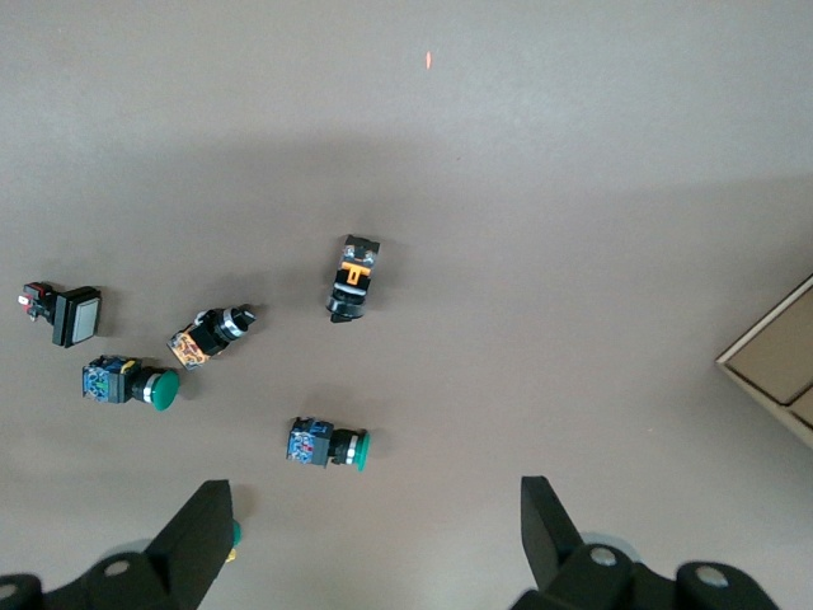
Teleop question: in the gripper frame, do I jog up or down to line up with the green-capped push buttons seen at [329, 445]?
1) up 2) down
2) down
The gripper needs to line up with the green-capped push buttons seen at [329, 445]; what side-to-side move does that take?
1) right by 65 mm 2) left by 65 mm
2) left by 65 mm
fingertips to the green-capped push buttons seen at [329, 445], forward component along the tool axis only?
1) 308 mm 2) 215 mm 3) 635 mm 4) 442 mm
1) 308 mm
